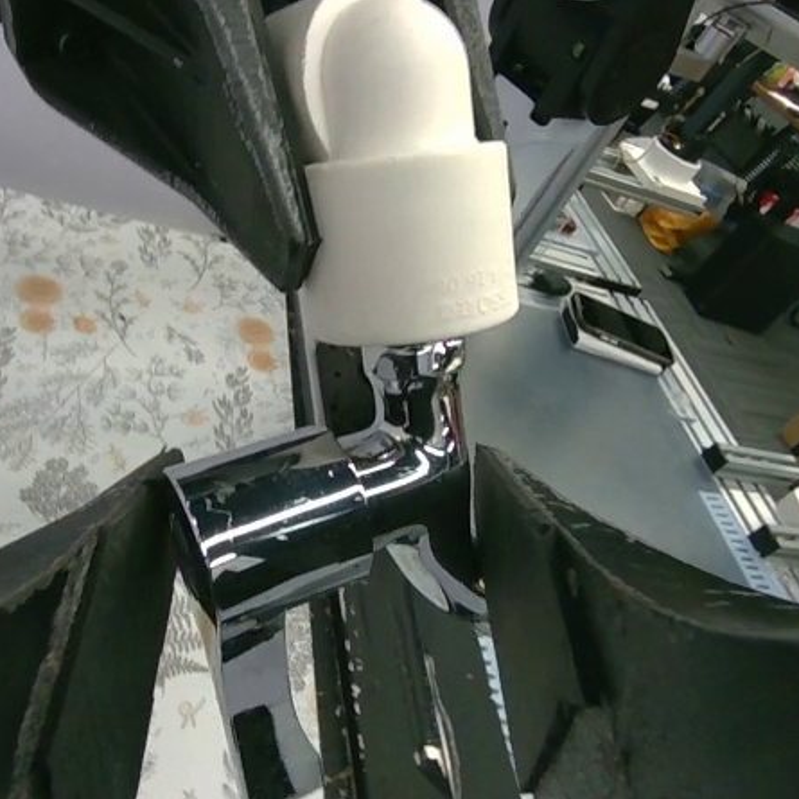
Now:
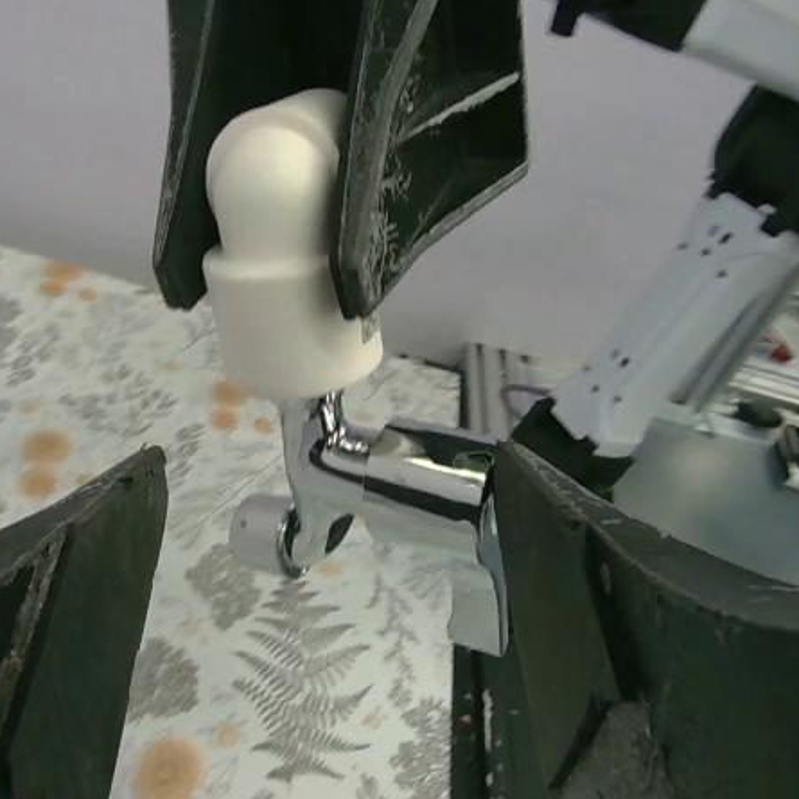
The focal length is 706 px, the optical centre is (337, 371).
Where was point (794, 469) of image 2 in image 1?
[580, 332]
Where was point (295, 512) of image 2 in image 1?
moved
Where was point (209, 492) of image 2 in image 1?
[32, 404]
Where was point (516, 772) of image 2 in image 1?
[370, 635]
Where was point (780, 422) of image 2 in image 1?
[568, 290]
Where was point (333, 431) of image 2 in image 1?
moved
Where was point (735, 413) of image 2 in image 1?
[531, 284]
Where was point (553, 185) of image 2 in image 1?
hidden
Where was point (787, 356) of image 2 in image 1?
[572, 229]
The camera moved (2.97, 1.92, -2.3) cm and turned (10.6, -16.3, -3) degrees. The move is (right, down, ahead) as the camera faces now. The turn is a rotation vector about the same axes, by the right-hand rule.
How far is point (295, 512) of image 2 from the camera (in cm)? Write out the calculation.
In image 1: it moved, so can't triangulate
Depth by eye ~ 19.1 cm
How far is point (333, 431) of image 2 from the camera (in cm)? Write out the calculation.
In image 1: it moved, so can't triangulate
Depth by eye ~ 17.3 cm
